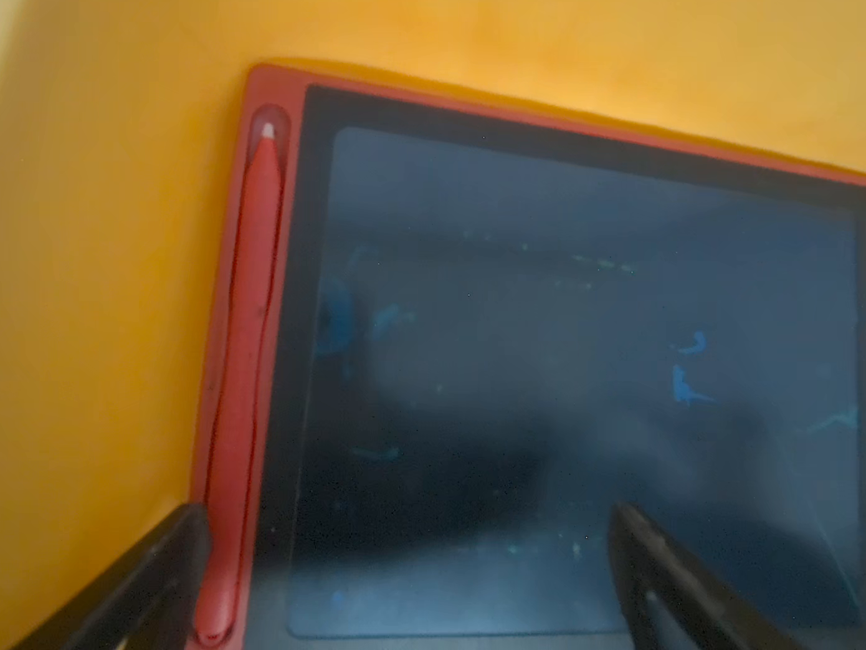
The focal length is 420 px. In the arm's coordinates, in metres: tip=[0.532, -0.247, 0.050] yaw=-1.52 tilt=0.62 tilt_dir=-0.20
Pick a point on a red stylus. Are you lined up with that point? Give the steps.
Red stylus: pixel (262, 178)
Spot straight below the gripper: (399, 494)
Gap right in the picture ~ -0.035 m
Gap up in the picture ~ 0.076 m
Picture right, in the arm's axes = (cos(yaw), sin(yaw)) = (cos(-1.52), sin(-1.52)) = (0.051, -0.999)
Picture up, in the arm's axes = (-sin(yaw), cos(yaw)) = (0.999, 0.051)
Move = gap right * picture right + gap up * picture up = -0.035 * (0.051, -0.999) + 0.076 * (0.999, 0.051) = (0.074, 0.039) m
Goal = tip + move = (0.532, -0.247) + (0.074, 0.039) = (0.606, -0.208) m
Distance to move = sqrt(0.074**2 + 0.039**2) = 0.084 m
Lined up (within 0.02 m)? 0.084 >= 0.02, so no
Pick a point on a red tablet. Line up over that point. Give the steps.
Red tablet: pixel (540, 318)
Spot straight below the gripper: (399, 494)
Gap right in the picture ~ 0.041 m
Gap up in the picture ~ 0.043 m
Picture right, in the arm's axes = (cos(yaw), sin(yaw)) = (cos(-1.52), sin(-1.52)) = (0.051, -0.999)
Picture up, in the arm's axes = (-sin(yaw), cos(yaw)) = (0.999, 0.051)
Move = gap right * picture right + gap up * picture up = 0.041 * (0.051, -0.999) + 0.043 * (0.999, 0.051) = (0.045, -0.039) m
Goal = tip + move = (0.532, -0.247) + (0.045, -0.039) = (0.577, -0.286) m
Distance to move = sqrt(0.045**2 + (-0.039)**2) = 0.060 m
Lined up to begin with (within 0.02 m)? 0.060 >= 0.02, so no
